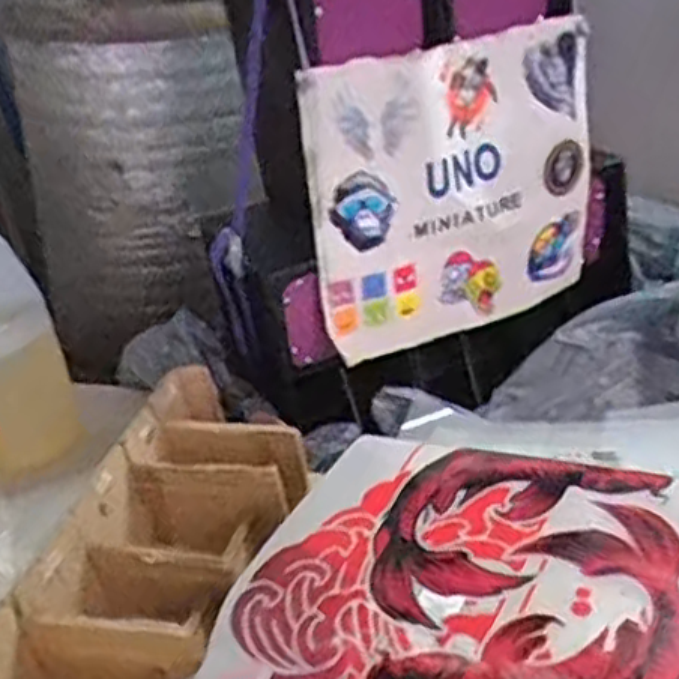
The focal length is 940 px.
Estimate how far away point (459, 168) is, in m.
0.827
